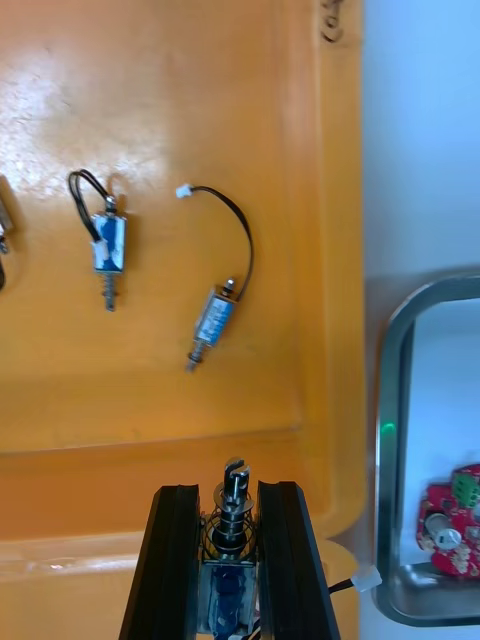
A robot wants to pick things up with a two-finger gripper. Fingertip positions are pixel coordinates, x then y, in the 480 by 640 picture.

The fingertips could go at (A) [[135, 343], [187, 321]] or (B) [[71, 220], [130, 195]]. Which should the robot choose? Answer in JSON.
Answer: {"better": "B", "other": "misses"}

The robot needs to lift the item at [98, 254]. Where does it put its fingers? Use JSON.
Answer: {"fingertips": [[77, 250], [153, 231]]}

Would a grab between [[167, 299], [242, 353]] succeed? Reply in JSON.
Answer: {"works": true}

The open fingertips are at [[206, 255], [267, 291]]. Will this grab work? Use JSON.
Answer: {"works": false, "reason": "slips"}

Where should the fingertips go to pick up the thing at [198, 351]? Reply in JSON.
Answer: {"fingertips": [[186, 295], [242, 328]]}

